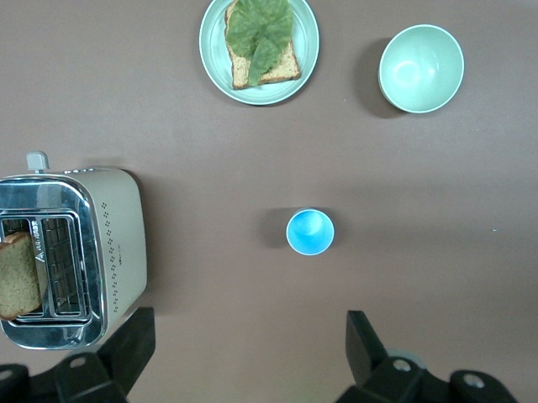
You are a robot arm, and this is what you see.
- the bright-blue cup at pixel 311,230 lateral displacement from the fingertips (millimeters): right 83
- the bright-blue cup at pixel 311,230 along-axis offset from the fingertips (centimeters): 44
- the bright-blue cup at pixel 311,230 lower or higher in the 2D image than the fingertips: higher
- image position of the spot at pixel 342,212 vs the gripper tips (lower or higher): higher
